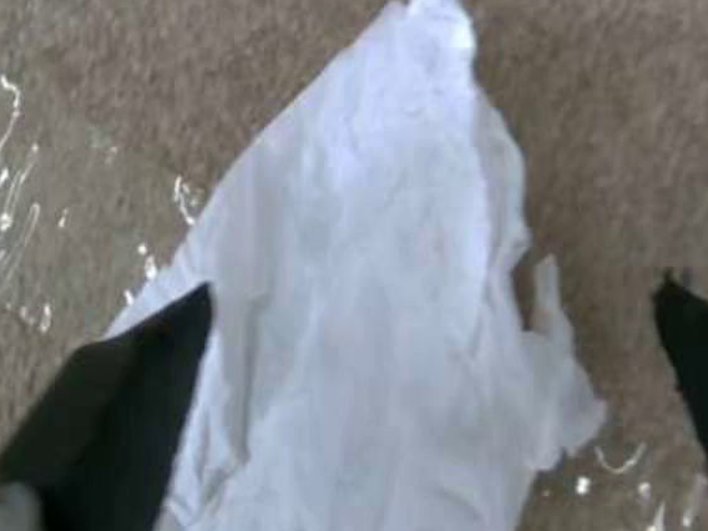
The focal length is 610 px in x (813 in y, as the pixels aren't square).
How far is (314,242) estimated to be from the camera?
13.5 cm

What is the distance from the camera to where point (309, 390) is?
0.427ft

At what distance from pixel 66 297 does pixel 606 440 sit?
134 millimetres

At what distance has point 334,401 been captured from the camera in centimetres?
12.9

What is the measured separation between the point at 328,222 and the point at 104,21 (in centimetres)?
8.5

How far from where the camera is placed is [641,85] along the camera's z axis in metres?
0.140

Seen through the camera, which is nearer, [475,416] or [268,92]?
[475,416]

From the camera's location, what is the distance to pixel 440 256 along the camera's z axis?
5.01 inches

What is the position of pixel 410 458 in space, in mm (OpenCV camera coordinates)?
(12, 30, 124)

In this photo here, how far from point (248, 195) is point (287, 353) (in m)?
0.031

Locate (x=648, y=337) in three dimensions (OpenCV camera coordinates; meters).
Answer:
(0.064, 0.012, 0.129)

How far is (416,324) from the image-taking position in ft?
0.415

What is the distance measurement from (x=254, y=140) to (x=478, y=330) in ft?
0.217

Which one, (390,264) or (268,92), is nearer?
(390,264)

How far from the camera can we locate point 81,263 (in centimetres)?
16.1

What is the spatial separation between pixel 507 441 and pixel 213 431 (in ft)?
0.209

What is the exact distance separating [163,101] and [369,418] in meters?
0.086

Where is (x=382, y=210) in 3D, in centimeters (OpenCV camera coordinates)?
(0.6, -0.9, 13.2)

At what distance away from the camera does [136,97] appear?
16.7cm

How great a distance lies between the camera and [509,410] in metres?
0.121
